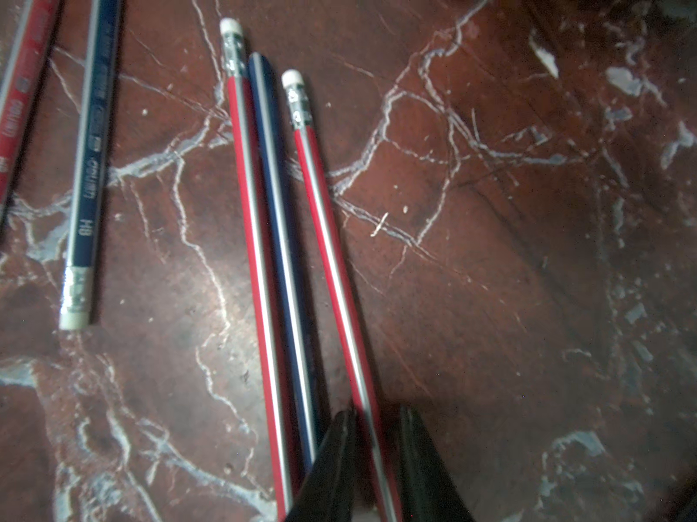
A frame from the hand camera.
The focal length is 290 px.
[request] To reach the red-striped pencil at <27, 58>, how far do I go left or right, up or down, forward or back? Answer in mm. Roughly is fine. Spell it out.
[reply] Left by one hundred twenty-five millimetres, then up by one hundred millimetres, then forward by fifty-nine millimetres
